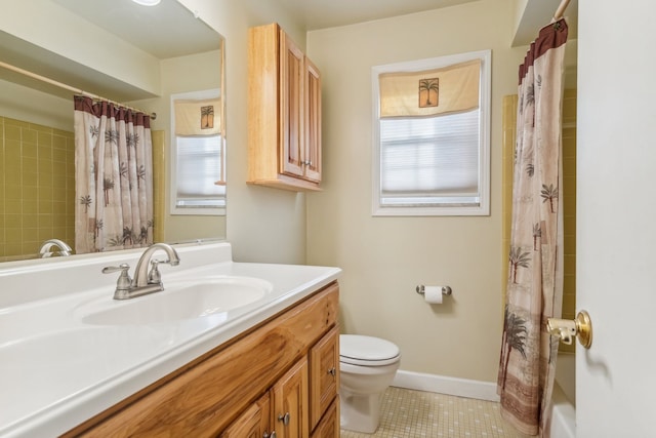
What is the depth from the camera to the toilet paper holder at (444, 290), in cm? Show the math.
Opposite edges: (415, 289), (452, 291)
Real span parallel to the image plane ≈ 23.9 cm
Apparent span = sqrt((452 - 415)^2 + (291 - 289)^2) = 37 px
Focal length ≈ 330 px
Distance from the camera = focal length * real span / apparent span = 330 * 23.9 / 37 = 213.2 cm
